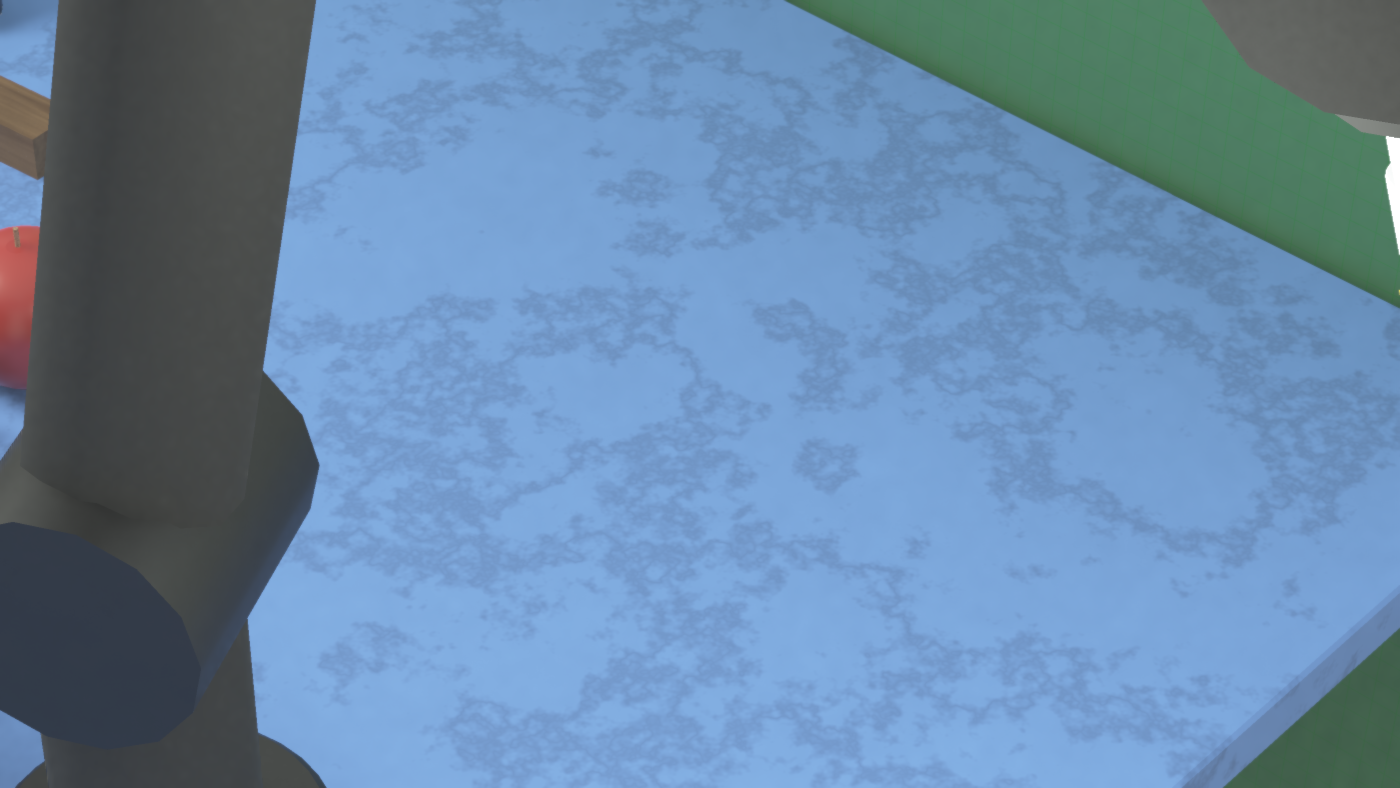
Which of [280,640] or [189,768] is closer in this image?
[189,768]

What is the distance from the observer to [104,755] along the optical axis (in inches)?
50.91

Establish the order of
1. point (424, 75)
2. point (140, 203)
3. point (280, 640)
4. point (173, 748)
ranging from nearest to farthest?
point (140, 203)
point (173, 748)
point (280, 640)
point (424, 75)

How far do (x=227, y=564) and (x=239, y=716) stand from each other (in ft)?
0.318

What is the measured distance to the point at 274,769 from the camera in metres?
1.406

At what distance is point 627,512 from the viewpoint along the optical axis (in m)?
1.584

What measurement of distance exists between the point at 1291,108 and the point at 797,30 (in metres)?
0.306

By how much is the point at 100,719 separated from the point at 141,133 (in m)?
0.256

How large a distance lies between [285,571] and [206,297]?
1.365 feet

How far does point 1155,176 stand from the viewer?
70.80 inches

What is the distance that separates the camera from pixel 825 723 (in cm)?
148.1

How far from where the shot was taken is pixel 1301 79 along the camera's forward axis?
0.925 m

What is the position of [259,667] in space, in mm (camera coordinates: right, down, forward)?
(-191, 118, 1502)

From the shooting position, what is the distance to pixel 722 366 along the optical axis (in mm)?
1668

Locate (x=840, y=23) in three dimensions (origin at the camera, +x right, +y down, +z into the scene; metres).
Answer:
(0.077, -0.204, 1.910)

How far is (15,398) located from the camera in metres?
1.641

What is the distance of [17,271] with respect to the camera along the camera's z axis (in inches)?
63.05

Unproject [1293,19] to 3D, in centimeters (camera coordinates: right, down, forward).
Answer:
(15.6, -9.9, 91.4)

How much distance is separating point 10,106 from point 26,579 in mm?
614

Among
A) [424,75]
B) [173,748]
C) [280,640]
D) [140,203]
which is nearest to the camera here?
[140,203]

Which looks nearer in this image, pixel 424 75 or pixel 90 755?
pixel 90 755

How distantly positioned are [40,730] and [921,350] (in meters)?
0.559

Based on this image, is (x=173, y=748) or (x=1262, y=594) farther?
(x=1262, y=594)
